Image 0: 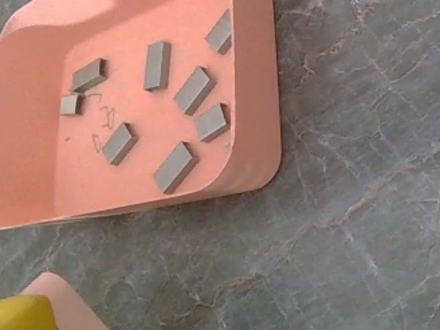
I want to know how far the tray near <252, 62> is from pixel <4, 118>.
About 17.5 cm.
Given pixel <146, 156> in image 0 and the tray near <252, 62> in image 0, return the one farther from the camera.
Pixel <146, 156> in image 0.
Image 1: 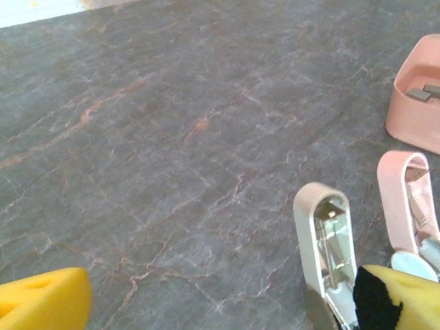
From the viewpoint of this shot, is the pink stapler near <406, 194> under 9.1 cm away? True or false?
False.
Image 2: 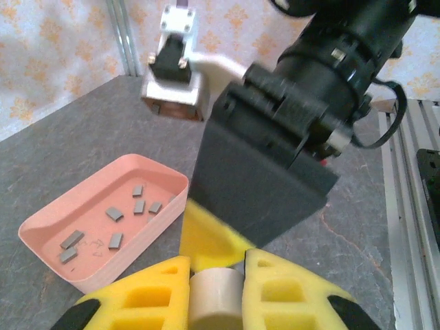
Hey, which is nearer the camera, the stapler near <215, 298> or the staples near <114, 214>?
The stapler.
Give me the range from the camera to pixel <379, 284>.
About 28.5 cm.
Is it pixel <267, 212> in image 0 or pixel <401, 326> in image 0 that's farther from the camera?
Pixel <267, 212> in image 0.
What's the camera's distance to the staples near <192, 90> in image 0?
About 26.5 cm.
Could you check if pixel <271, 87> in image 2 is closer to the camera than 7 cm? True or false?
False.
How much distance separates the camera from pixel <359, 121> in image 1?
About 30.0 cm.
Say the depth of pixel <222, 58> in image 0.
About 26.3 cm.
